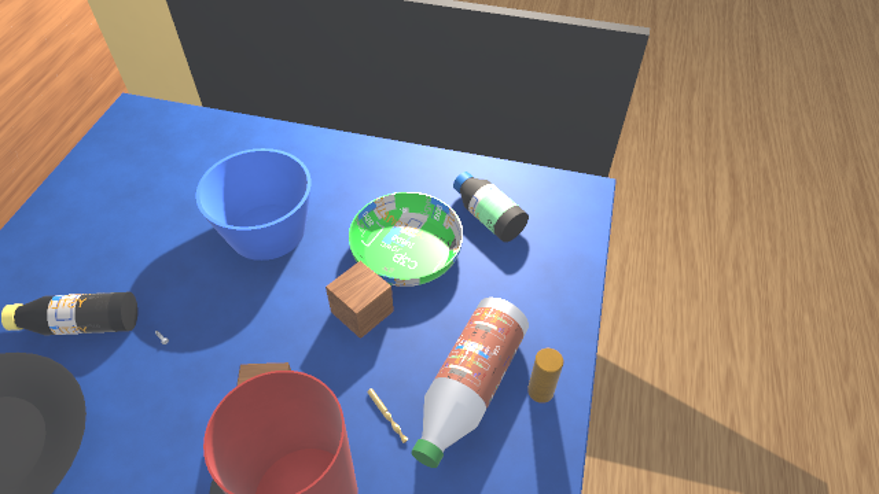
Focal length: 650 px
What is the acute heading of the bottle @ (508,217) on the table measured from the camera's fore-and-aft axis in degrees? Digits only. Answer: 39
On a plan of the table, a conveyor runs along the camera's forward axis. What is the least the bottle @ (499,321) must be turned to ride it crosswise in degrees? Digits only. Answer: 62
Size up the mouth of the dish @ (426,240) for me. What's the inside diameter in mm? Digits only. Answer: 141
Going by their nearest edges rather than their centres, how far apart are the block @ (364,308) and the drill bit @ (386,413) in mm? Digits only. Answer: 69
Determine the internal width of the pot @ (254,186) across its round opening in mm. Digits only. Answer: 131
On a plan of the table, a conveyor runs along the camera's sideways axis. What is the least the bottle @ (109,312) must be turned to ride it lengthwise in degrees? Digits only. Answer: 4
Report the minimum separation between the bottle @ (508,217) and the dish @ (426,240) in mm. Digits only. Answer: 26
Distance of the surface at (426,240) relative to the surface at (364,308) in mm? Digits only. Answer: 163
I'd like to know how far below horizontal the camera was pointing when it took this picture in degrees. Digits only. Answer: 51
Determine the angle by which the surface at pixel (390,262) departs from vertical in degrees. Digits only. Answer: 90
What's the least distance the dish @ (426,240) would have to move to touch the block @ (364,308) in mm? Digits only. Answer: 6
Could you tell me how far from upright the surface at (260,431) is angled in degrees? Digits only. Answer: 1
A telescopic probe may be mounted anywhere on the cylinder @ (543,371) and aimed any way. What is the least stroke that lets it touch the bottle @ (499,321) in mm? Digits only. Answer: 26
